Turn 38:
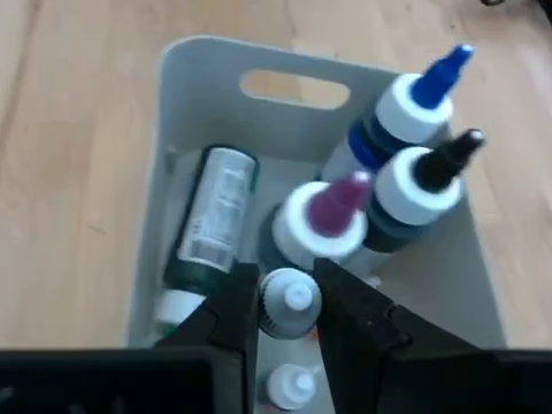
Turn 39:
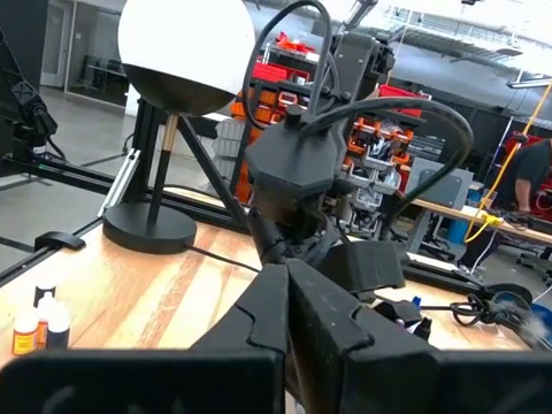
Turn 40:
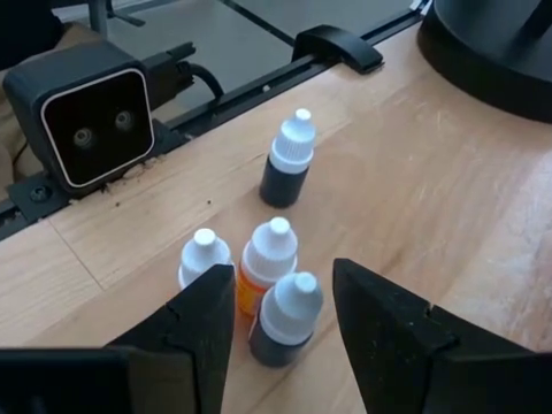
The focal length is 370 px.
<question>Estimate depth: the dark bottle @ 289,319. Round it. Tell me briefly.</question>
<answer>4 in from the camera.</answer>
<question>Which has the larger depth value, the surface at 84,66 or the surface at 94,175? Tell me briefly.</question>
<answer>The farther one is the surface at 94,175.</answer>
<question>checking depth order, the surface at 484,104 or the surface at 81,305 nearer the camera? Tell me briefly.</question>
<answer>Looks like the surface at 81,305.</answer>
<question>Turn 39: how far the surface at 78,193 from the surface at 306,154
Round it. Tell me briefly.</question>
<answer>It's about 119 in.</answer>
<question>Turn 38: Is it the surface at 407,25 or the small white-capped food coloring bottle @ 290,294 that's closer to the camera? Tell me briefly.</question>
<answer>the small white-capped food coloring bottle @ 290,294</answer>
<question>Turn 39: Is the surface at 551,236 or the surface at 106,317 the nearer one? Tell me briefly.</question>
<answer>The surface at 106,317, it seems.</answer>
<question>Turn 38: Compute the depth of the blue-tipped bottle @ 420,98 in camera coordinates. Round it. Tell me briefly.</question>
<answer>6 in.</answer>
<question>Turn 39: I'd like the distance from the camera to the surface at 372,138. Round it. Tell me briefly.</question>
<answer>It's roughly 87 in from the lens.</answer>
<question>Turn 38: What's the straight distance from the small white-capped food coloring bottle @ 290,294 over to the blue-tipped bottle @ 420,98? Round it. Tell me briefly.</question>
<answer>Approximately 4 in.</answer>
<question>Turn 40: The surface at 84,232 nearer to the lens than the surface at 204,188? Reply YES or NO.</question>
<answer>YES</answer>
